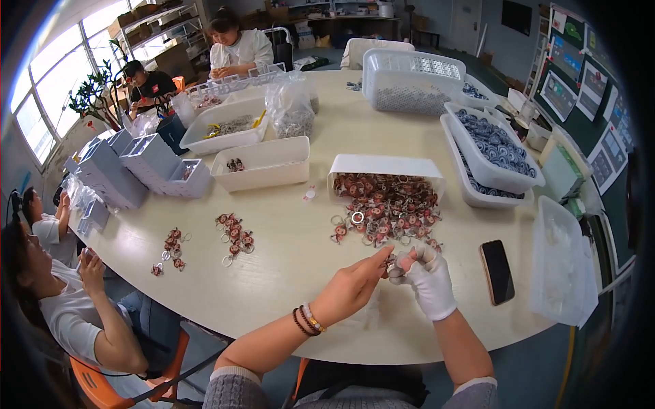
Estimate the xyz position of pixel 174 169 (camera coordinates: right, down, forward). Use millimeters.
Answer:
(-428, -90, 507)

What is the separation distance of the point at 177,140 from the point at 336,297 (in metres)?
0.75

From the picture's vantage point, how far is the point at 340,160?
0.44 metres

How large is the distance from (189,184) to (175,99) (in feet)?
1.34

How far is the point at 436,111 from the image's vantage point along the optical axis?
62.7 centimetres

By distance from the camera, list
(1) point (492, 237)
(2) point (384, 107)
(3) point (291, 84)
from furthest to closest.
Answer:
(2) point (384, 107) > (3) point (291, 84) > (1) point (492, 237)

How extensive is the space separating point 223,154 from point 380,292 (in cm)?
51.8

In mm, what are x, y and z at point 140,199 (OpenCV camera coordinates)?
(-673, -5, 577)

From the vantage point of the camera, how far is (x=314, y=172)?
1.799ft

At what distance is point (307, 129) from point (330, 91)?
0.33 metres

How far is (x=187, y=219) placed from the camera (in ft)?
1.63

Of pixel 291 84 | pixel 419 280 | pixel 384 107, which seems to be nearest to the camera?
pixel 419 280

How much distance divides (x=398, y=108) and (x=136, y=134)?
1.11 metres

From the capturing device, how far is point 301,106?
0.61 metres

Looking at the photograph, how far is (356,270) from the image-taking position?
0.877 ft

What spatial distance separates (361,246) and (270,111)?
47.0cm

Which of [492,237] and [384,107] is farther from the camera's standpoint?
[384,107]

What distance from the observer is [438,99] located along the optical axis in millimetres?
568

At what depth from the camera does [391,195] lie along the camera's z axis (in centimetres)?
44.9

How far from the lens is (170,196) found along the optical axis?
1.836 ft

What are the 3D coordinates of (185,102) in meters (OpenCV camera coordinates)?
(-0.514, -0.377, 0.622)

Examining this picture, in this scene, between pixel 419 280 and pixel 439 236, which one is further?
pixel 439 236
